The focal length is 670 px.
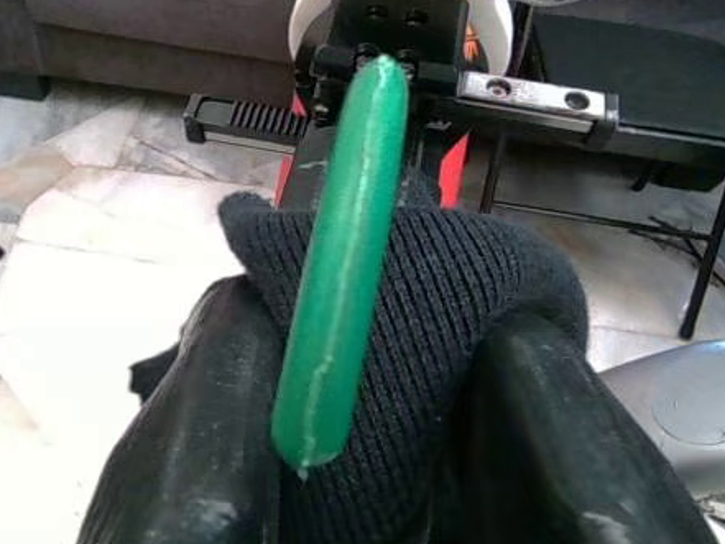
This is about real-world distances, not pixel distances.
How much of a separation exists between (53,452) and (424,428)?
99.4 cm

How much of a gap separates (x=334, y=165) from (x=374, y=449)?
33mm

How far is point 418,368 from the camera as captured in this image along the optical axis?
0.075m

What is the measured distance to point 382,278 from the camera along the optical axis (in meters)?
0.075

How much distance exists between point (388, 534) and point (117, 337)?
1069 millimetres

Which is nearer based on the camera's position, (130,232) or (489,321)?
(489,321)

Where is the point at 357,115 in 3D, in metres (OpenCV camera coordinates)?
(-0.001, -0.017, 0.072)

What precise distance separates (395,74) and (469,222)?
0.063 feet

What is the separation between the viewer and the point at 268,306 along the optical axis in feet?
0.258

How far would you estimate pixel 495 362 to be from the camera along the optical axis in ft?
0.244

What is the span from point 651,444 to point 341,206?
39 millimetres

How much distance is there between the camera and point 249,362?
70mm

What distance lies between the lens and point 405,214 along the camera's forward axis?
79 millimetres

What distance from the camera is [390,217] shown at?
0.072m

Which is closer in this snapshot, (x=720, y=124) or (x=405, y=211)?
(x=405, y=211)

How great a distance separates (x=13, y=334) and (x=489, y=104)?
1.049 m

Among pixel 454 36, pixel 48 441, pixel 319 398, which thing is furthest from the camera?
pixel 48 441

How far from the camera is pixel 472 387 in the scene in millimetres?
78

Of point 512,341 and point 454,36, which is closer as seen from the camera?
point 512,341

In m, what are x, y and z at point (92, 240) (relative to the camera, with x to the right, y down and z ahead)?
(-0.502, -0.058, 1.196)

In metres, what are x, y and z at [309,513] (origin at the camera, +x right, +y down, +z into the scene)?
(-0.006, 0.028, 0.078)

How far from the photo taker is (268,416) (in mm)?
66

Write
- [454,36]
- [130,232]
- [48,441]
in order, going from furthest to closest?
[130,232] > [48,441] > [454,36]
